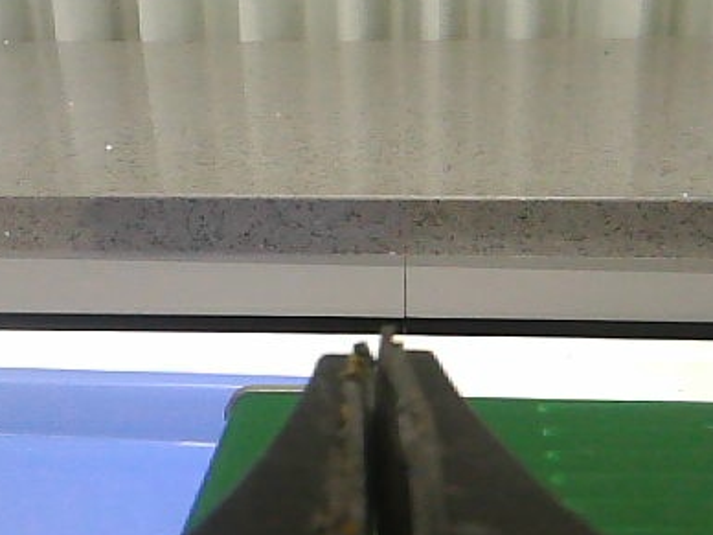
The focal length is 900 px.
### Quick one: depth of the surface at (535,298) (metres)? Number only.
0.572

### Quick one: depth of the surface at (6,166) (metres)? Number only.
0.623

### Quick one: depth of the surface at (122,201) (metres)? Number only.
0.561

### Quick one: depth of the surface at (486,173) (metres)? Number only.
0.584

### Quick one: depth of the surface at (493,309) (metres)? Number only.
0.578

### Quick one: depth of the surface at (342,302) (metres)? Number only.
0.585

